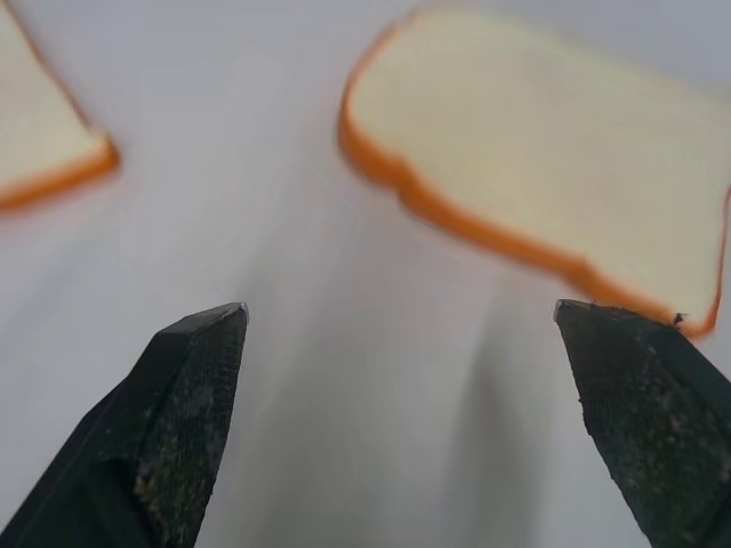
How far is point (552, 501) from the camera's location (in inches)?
4.55

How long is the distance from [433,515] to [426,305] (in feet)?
0.194

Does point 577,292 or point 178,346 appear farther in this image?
point 577,292

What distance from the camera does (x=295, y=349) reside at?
131 mm

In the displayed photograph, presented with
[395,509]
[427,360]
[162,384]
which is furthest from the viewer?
[427,360]

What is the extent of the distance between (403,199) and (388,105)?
1.47 inches

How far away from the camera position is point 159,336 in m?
0.076

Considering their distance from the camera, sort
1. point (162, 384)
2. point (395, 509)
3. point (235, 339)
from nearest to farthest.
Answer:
point (162, 384) < point (235, 339) < point (395, 509)

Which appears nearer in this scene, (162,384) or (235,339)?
(162,384)

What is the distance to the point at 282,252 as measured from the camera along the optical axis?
5.83 inches

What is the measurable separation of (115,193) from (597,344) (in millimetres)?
152

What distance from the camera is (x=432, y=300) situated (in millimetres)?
143

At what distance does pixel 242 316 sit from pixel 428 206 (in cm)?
8.1

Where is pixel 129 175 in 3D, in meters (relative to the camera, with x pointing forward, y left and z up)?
(0.157, 0.083, 0.036)

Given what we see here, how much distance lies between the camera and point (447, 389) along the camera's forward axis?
0.427 feet

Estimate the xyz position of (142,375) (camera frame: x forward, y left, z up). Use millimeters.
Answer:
(67, 33, -14)

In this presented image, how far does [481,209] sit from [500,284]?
26 millimetres

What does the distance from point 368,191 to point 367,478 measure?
0.310ft

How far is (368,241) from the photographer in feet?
0.499

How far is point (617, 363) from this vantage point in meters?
0.078

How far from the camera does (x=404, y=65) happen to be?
0.179 meters

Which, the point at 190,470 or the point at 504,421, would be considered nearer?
the point at 190,470

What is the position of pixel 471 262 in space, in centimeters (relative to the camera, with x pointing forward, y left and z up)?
(15.0, -3.5, 0.5)
